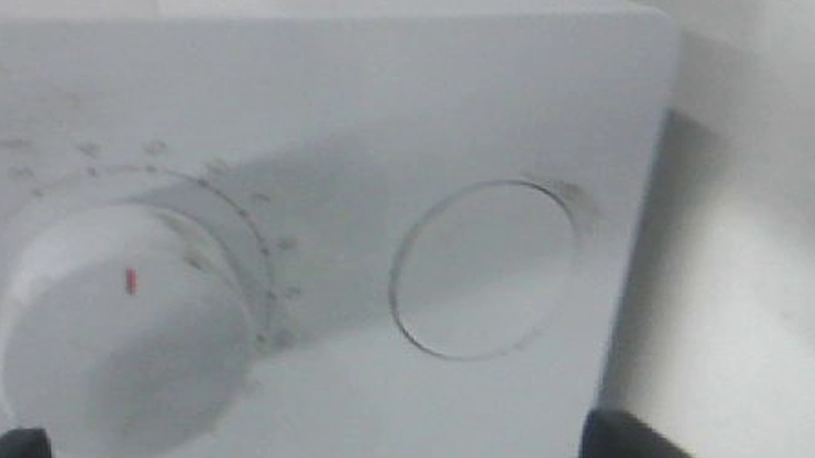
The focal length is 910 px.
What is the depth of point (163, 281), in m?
0.13
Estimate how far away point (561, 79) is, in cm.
14.6
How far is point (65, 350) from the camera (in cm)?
12.8
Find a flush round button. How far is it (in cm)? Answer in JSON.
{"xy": [484, 268], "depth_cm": 15.7}
